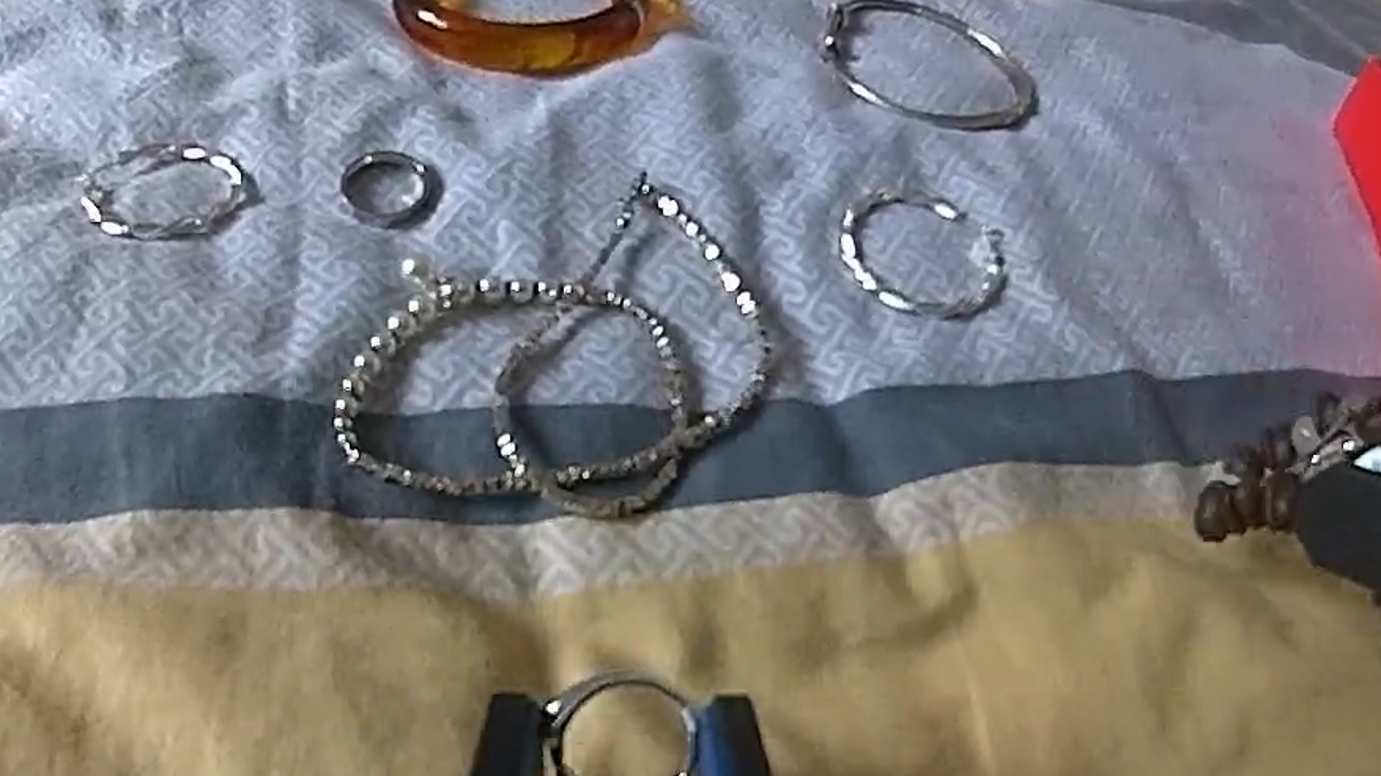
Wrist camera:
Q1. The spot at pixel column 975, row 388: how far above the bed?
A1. Its height is 0.0 inches.

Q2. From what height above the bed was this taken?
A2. It's 5.4 inches up.

